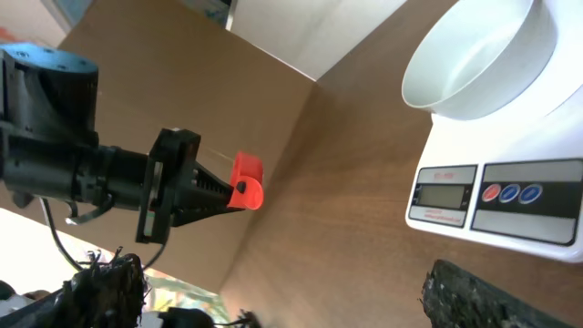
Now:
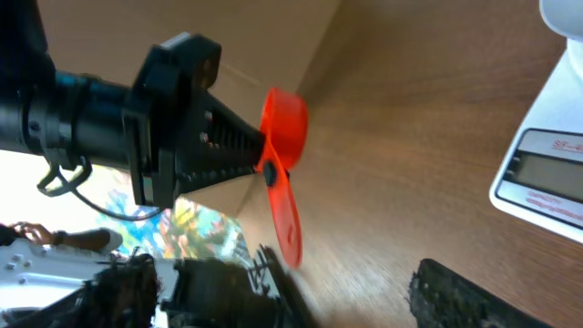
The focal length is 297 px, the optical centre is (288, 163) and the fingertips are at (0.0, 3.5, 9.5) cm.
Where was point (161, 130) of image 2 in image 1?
[167, 175]
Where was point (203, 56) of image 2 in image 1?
[191, 138]
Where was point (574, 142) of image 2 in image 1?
[443, 172]
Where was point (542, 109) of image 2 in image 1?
[426, 154]
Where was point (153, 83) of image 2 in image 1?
[166, 144]
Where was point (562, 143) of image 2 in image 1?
[438, 174]
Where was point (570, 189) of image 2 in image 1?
[446, 202]
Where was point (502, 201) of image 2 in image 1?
[412, 220]
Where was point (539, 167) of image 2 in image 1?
[429, 192]
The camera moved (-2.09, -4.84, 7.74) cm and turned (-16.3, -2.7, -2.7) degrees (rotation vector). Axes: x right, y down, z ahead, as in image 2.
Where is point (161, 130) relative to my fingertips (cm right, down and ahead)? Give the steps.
Match in image 1: (167, 175)
Lens distortion: small
Without the rotation = (167, 175) rotated by (16.3, 2.7, 2.7) degrees = (181, 84)
Shift in y = 84 − 130 = -46 px
Pixels from centre = 84 − 163 = -79 px
Depth = (focal length × move down − pixels from centre × move ahead) ÷ shift = (297 × (-4.84) − (-79) × 7.74) ÷ (-46) = (-1437.48 − (-611.46)) ÷ (-46) = -826.02 ÷ (-46) = 18.0 cm
Right of the camera = (x − centre x) × depth ÷ focal length = (161 − 288) × 18.0 ÷ 297 = -7.7 cm
Down from the camera = (y − centre y) × depth ÷ focal length = (130 − 163) × 18.0 ÷ 297 = -2.0 cm
Offset = (right, down, depth) − fingertips = (-7.7, -2.0, 18.0) − (0.0, 3.5, 9.5) = (-7.7, -5.5, 8.5) cm
Between the fingers? no
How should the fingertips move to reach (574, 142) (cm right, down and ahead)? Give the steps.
Match in image 1: (443, 172)
Lens distortion: small
Without the rotation = (443, 172) rotated by (16.3, 2.7, 2.7) degrees = (468, 93)
Shift in x = 468 − 574 = -106 px
Pixels from centre = 468 − 288 = 180 px
Depth = (focal length × move right − pixels from centre × move ahead) ÷ shift = (297 × (-2.09) − 180 × 7.74) ÷ (-106) = (-620.73 − 1393.2) ÷ (-106) = -2013.93 ÷ (-106) = 19.0 cm
Right of the camera ≈ 18.5 cm
Down from the camera ≈ -1.4 cm
Offset = (right, down, depth) − fingertips = (18.5, -1.4, 19.0) − (0.0, 3.5, 9.5) = (18.5, -4.9, 9.5) cm
Between the fingers? no
